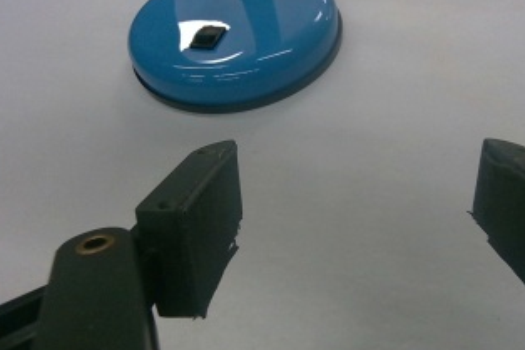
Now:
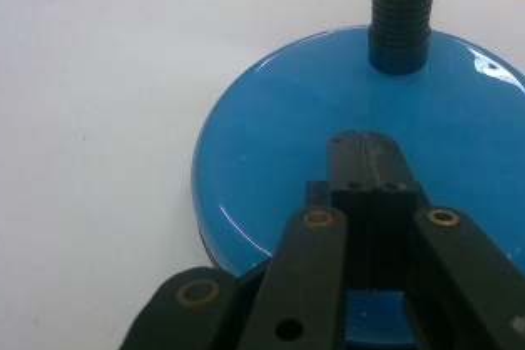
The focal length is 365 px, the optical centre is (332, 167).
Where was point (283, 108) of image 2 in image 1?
[179, 3]
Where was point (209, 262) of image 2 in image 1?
[140, 88]
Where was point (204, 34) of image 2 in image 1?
out of view
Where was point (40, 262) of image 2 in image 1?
[43, 97]
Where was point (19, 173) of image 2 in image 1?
[24, 62]
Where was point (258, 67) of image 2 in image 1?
out of view
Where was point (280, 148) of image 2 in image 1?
[175, 20]
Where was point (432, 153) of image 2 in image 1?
[257, 15]
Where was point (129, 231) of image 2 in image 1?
[94, 80]
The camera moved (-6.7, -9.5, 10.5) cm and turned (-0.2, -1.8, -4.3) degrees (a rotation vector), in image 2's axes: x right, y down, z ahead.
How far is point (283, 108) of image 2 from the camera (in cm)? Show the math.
Match in image 1: (179, 3)
Lens distortion: small
Corrected for the turn = (179, 3) rotated by (0.2, 1.8, 4.3) degrees = (205, -7)
Disparity in y = -7 - 108 = -115 px
Pixels from centre = -7 - 167 = -174 px
Depth = (focal length * move down - pixels from centre * move ahead) / disparity = (365 * (-9.5) - (-174) * 10.5) / (-115) = (-3467.5 - (-1827)) / (-115) = -1640.5 / (-115) = 14.3 cm
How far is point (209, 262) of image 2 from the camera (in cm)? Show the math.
Match in image 1: (140, 88)
Lens distortion: small
Corrected for the turn = (140, 88) rotated by (0.2, 1.8, 4.3) degrees = (161, 74)
Disparity in y = 74 - 262 = -188 px
Pixels from centre = 74 - 167 = -93 px
Depth = (focal length * move down - pixels from centre * move ahead) / disparity = (365 * (-9.5) - (-93) * 10.5) / (-188) = (-3467.5 - (-976.5)) / (-188) = -2491 / (-188) = 13.2 cm
